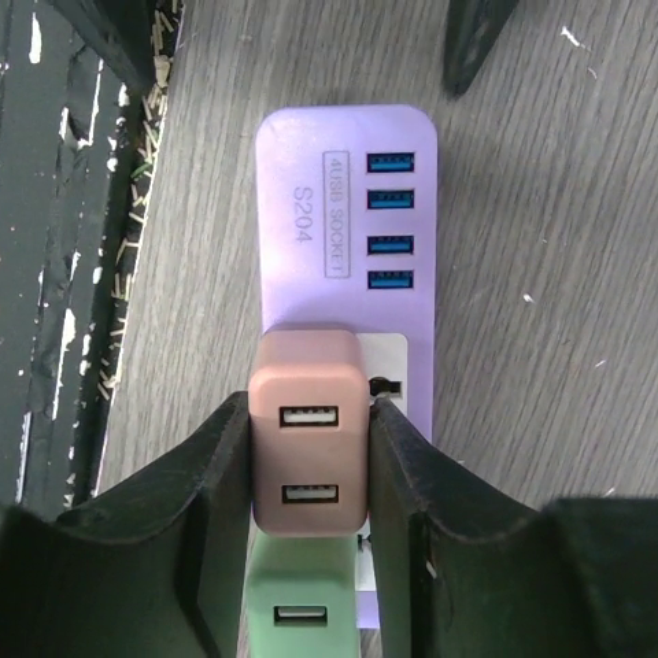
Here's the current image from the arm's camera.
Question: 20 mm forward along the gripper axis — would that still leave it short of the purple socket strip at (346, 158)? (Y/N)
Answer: Y

